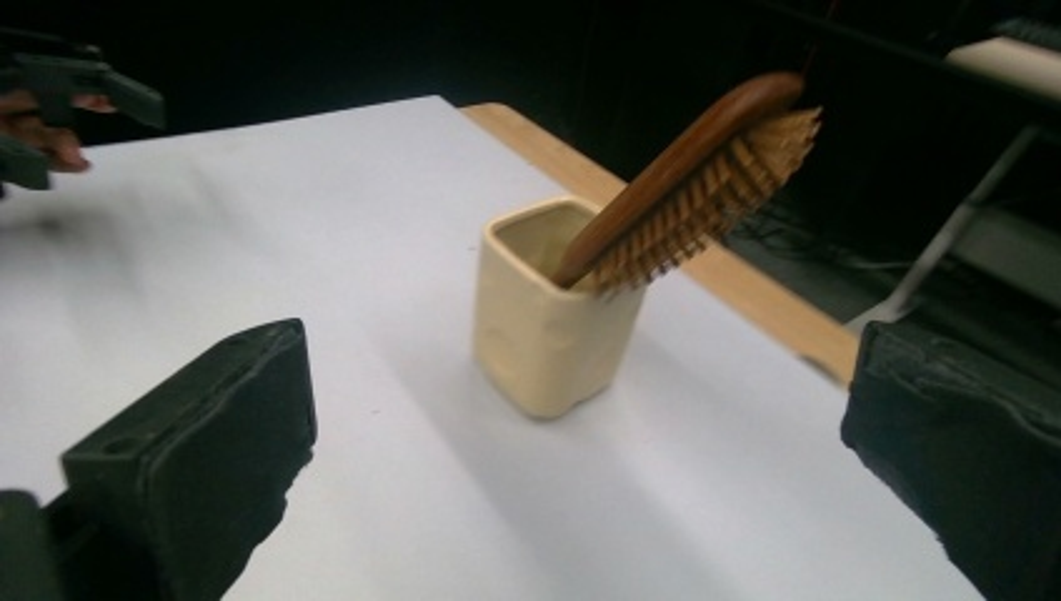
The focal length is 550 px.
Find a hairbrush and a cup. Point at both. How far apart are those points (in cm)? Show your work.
Hairbrush: pixel (726, 164), depth ≈ 21.6 cm
Cup: pixel (554, 331), depth ≈ 28.9 cm
Offset across the image ≈ 9.7 cm
Depth offset = 28.9 − 21.6 = 7.3 cm
Straight-line distance = √(offset across the image² + depth offset²) = √(9.7² + 7.3²) = 12.1 cm
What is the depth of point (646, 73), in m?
1.670
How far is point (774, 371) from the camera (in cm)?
41.1
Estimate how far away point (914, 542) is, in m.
0.318
